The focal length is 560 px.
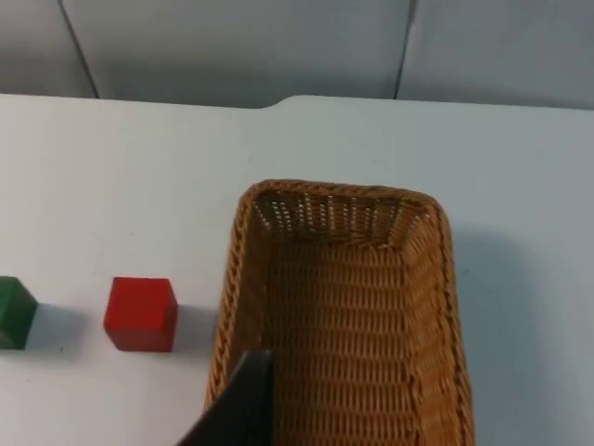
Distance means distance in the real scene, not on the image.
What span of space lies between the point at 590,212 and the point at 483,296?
16.9cm

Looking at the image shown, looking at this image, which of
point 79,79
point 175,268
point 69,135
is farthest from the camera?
point 79,79

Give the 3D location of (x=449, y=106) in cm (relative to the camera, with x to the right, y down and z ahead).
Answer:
(18.9, -16.4, 70.1)

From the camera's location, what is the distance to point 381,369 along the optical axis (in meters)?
0.50

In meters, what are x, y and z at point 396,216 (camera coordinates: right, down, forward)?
(0.098, -0.022, 0.551)

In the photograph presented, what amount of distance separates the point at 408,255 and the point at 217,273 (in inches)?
7.52

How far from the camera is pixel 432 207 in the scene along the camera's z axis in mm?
528

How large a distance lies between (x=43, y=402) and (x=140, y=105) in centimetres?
36.9

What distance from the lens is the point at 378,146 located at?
0.66 metres

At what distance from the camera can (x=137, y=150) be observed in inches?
25.81

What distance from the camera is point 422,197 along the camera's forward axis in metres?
0.54

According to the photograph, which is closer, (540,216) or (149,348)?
(149,348)

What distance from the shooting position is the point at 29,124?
2.224 ft

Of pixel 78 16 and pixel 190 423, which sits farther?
pixel 78 16

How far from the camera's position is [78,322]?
0.53 m

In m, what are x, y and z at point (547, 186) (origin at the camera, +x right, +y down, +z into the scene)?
(0.278, -0.059, 0.631)

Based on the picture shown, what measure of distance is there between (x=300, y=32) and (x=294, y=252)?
270 millimetres

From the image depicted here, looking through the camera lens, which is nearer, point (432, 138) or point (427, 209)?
point (427, 209)

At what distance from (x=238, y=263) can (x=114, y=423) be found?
170 mm

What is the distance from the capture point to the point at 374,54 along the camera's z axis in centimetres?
67.9

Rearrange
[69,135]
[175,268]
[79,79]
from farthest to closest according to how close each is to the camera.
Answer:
1. [79,79]
2. [69,135]
3. [175,268]

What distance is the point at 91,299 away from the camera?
54.7cm

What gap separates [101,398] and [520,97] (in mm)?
591
